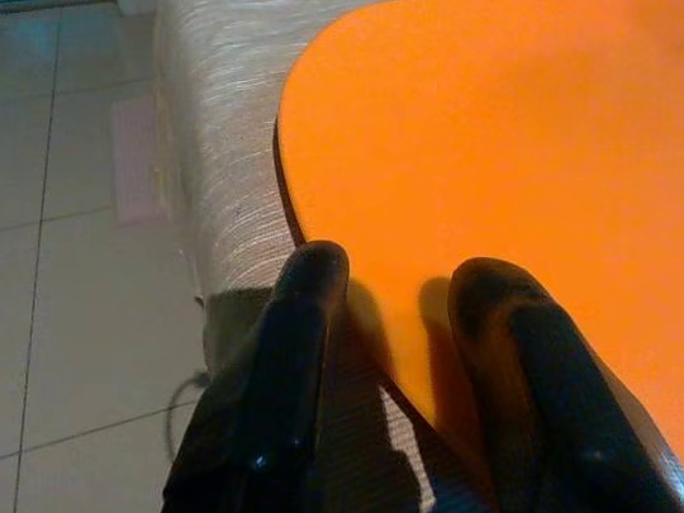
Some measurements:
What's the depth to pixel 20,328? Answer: roughly 92.9 cm
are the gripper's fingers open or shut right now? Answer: the gripper is open, with a clear gap between its two fingers.
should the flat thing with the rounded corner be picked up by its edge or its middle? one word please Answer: edge
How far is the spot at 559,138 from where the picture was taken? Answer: roughly 15.3 cm
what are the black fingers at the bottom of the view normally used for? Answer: gripping and picking things up
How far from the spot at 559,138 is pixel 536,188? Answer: roughly 2.6 cm
